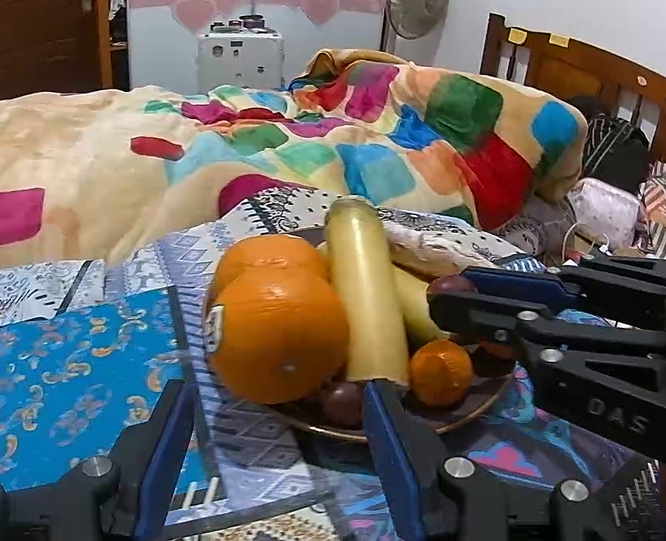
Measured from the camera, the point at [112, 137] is fifty-three centimetres away.
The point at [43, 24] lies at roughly one hundred fifty-eight centimetres from the camera.
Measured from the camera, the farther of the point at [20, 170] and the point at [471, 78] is the point at [471, 78].
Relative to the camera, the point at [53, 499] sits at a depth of six centimetres.
